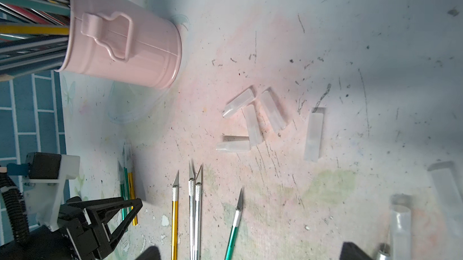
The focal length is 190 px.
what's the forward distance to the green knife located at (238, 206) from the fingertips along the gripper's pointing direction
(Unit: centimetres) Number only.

10.7

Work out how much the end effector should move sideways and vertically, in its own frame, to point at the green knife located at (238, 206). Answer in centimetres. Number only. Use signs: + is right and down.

[-1.0, 7.4]

